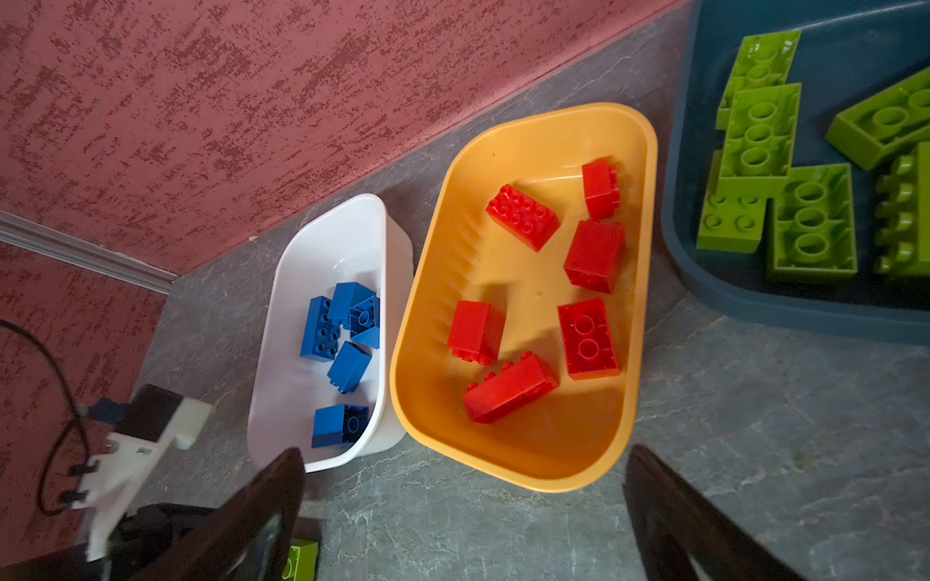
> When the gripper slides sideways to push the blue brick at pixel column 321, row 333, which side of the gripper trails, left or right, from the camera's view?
Right.
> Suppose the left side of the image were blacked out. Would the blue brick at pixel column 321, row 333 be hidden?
Yes.
